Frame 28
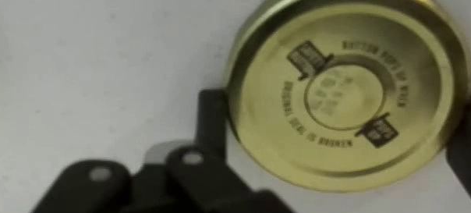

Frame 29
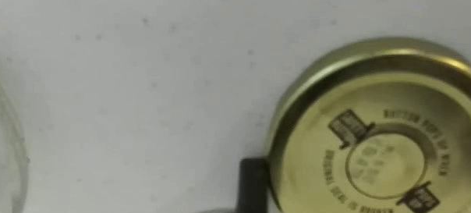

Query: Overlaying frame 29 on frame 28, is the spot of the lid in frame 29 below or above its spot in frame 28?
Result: Below.
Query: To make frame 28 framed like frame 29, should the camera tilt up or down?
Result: Up.
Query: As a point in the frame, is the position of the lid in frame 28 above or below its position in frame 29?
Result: Above.
